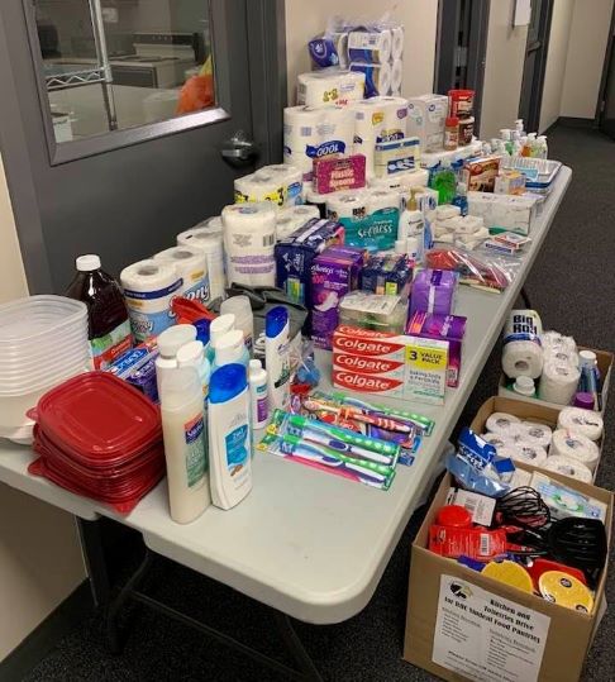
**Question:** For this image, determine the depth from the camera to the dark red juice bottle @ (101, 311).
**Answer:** Estimated at 5.5 feet.

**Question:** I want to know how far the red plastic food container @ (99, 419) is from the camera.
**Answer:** Somewhere near 4.7 feet.

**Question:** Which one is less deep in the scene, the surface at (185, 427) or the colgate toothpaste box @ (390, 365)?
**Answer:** The surface at (185, 427) is closest.

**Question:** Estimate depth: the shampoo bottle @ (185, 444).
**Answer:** Somewhere near 4.5 feet.

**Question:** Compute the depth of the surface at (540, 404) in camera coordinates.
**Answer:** About 7.7 feet.

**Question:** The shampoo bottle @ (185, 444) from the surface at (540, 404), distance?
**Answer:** Roughly 3.9 feet in a straight line.

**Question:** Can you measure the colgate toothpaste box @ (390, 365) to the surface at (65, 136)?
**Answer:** Approximately 2.3 feet.

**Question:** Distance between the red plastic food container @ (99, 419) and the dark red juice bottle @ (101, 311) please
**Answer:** It comes to 0.9 feet.

